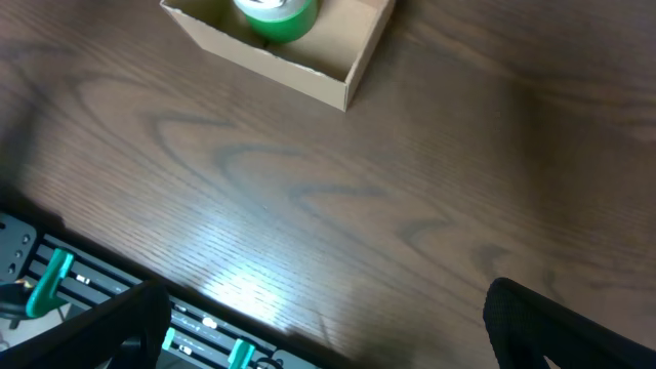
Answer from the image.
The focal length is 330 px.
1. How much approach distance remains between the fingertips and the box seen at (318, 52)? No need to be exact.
Roughly 14 inches.
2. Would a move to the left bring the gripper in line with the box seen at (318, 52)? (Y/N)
Y
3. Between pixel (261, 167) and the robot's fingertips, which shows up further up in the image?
In the image, pixel (261, 167) appears further up.
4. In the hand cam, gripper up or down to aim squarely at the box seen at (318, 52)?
Camera frame says up.
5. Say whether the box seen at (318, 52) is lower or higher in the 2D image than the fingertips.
The box seen at (318, 52) is higher in the 2D image.
